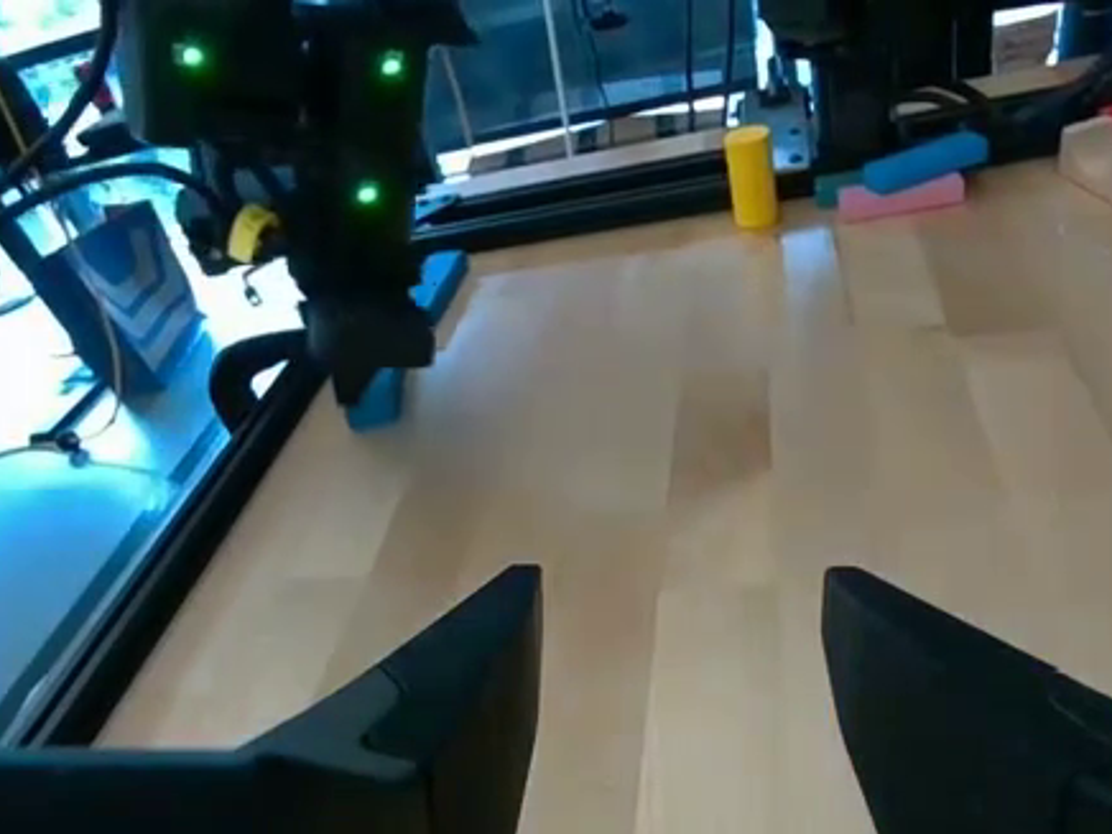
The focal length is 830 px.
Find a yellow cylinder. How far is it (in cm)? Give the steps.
Pixel: (751, 179)
Edge pixels: (745, 126), (757, 227)
Span in pixels = √((757 - 745)² + (227 - 126)²) = 102 px
Real span ≈ 6.5 cm
Depth = focal length · real span / span in pixels = 830 · 6.5 / 102 = 52.9 cm
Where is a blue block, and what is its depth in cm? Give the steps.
Pixel: (955, 151)
Edge pixels: (865, 182), (986, 142)
Span in pixels = √((986 - 865)² + (182 - 142)²) = 127 px
Real span ≈ 7.9 cm
Depth = focal length · real span / span in pixels = 830 · 7.9 / 127 = 51.6 cm
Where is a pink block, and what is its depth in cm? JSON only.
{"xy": [865, 205], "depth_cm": 52.6}
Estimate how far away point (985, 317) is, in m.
0.42
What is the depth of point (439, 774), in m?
0.06
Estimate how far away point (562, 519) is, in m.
0.38
